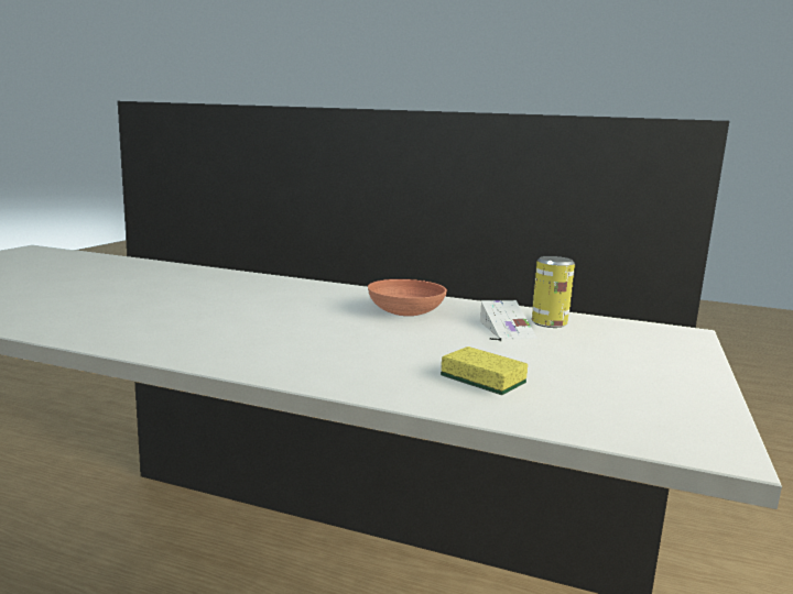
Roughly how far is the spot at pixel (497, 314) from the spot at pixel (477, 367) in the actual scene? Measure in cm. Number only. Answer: 29.6
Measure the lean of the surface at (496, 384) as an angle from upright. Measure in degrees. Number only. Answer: 2
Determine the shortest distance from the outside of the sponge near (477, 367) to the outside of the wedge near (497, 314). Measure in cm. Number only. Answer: 14.7
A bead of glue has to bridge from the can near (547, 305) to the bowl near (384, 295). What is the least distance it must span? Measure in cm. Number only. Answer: 16.2
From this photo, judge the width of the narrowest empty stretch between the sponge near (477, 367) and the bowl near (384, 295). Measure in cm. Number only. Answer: 22.1
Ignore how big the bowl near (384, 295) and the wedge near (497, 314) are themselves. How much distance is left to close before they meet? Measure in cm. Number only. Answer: 7.0
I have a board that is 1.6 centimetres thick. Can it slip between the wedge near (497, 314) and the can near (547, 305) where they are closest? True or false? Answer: True.
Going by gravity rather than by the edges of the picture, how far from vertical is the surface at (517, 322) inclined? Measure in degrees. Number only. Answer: 69
